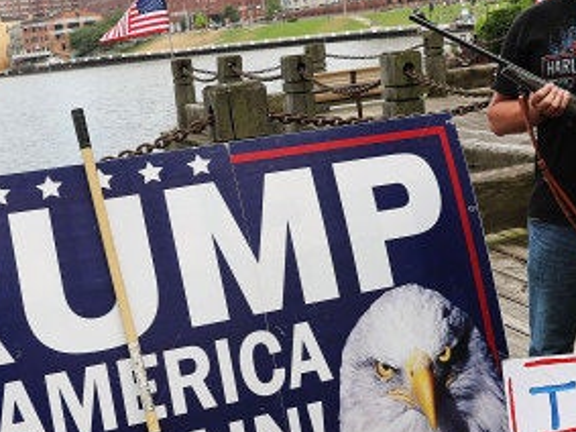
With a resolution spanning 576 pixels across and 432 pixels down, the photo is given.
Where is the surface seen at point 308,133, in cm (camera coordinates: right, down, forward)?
(7, -29, 303)

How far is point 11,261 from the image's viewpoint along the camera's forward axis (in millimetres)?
2724

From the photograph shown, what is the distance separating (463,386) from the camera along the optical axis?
3014 mm

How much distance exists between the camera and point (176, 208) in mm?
2898

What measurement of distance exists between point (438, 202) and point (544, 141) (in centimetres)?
44

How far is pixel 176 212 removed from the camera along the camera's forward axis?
289cm

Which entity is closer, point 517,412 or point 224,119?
point 517,412

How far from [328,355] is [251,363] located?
27 centimetres

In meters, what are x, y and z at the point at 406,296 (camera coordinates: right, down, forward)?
(0.41, 0.28, 3.04)

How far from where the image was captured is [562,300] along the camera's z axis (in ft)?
9.61

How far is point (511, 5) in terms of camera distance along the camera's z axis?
26.3m

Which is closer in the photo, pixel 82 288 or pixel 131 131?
pixel 82 288

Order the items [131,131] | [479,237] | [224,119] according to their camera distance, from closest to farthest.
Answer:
[479,237], [224,119], [131,131]

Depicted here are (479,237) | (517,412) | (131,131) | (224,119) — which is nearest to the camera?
(517,412)

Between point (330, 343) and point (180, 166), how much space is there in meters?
0.80

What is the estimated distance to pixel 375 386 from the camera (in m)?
2.96

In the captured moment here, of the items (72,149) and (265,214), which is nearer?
(265,214)

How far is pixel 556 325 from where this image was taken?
2.96 meters

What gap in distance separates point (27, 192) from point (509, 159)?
5.31 metres

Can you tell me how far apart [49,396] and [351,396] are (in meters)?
1.00

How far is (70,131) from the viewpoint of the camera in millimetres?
34636

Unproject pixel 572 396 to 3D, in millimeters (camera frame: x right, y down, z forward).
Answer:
(849, 539, 2645)

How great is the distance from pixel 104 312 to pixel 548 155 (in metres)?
1.54
